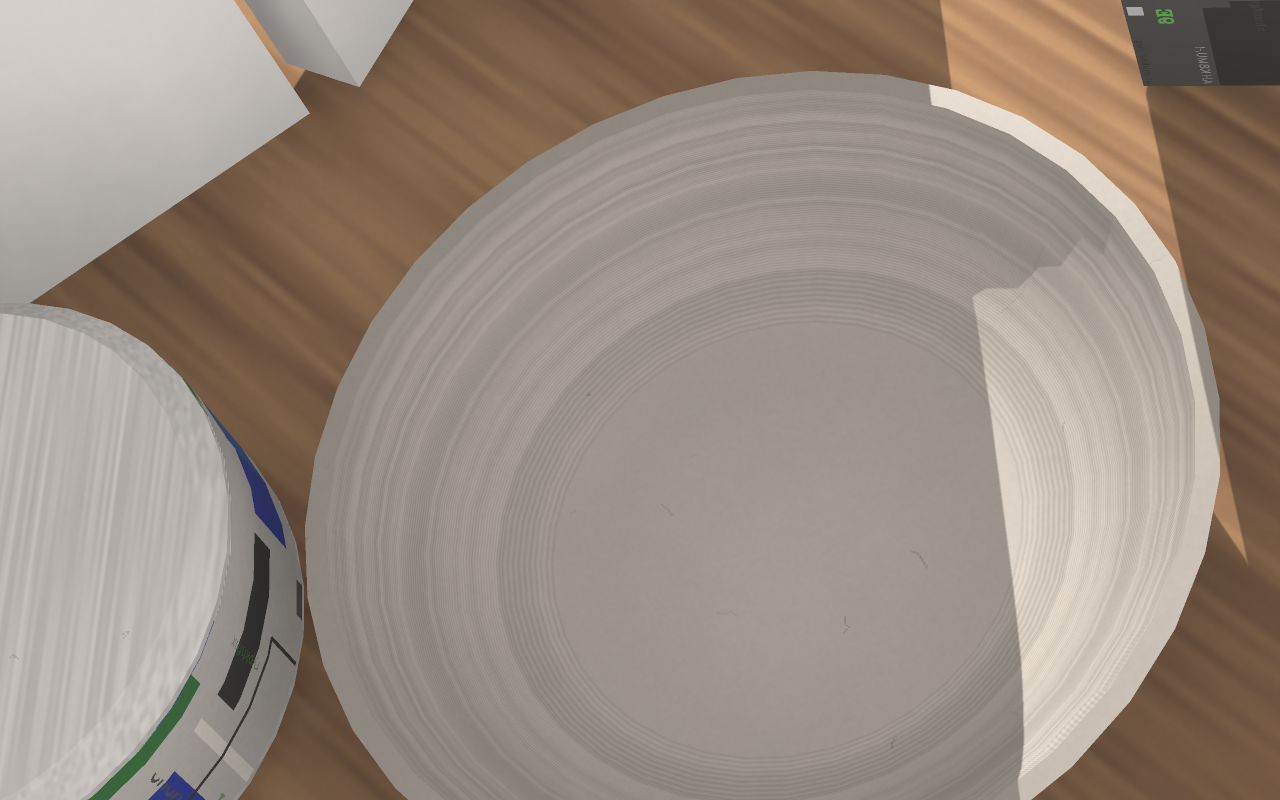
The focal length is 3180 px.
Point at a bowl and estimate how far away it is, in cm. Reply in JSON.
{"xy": [767, 461], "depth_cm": 42.8}
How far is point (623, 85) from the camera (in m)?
0.470
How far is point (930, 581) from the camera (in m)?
0.412
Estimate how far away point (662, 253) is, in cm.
44.1
